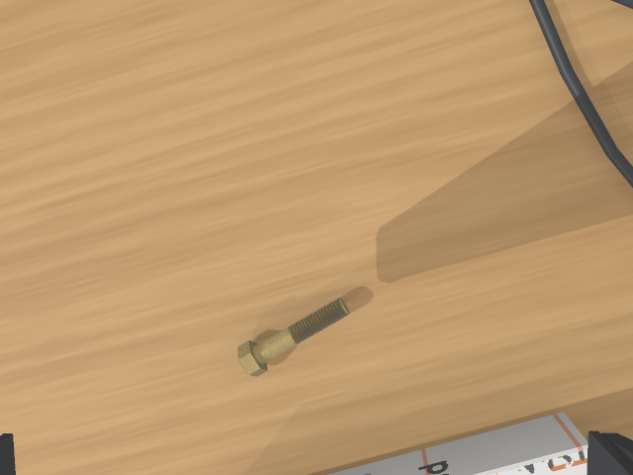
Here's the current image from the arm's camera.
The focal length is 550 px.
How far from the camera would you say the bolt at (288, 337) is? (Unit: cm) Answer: 16.2 centimetres.
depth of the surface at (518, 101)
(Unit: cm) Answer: 15.5 centimetres.
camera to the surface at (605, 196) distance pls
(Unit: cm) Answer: 15.6 centimetres.
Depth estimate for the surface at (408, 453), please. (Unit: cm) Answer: 16.9 centimetres.
